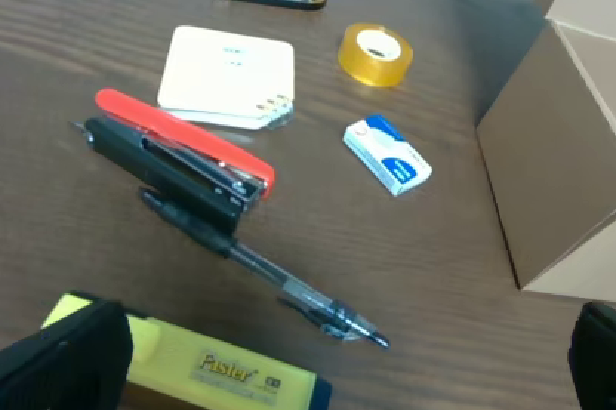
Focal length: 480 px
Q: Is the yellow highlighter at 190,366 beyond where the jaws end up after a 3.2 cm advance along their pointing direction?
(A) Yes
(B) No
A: (A) Yes
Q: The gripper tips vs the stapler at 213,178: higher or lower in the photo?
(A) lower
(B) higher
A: (A) lower
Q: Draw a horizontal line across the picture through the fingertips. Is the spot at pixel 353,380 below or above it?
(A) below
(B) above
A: (A) below
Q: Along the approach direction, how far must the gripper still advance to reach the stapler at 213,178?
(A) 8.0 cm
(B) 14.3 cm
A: (B) 14.3 cm
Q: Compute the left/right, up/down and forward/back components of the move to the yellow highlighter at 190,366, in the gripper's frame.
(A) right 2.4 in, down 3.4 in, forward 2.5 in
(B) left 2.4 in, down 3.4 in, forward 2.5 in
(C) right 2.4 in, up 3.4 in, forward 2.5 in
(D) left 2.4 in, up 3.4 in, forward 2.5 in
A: (B) left 2.4 in, down 3.4 in, forward 2.5 in
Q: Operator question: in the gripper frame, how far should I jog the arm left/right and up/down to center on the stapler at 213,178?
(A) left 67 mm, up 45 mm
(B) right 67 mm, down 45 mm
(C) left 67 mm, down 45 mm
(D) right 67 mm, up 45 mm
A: (C) left 67 mm, down 45 mm
